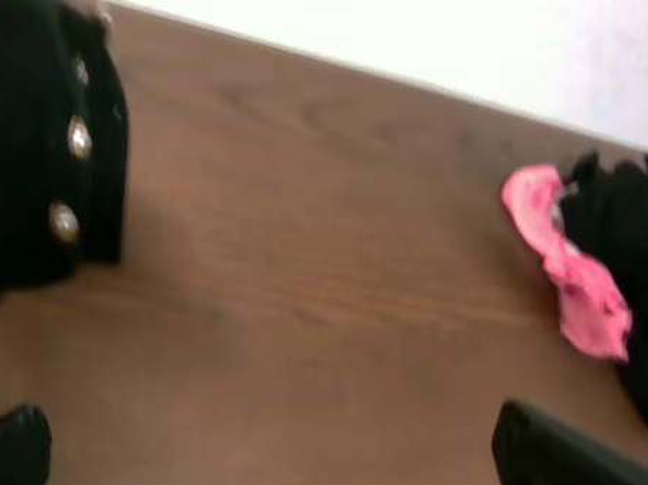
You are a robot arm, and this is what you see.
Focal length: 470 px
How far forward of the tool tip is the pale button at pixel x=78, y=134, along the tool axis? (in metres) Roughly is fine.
approx. 0.26 metres

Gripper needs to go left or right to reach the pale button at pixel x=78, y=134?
left

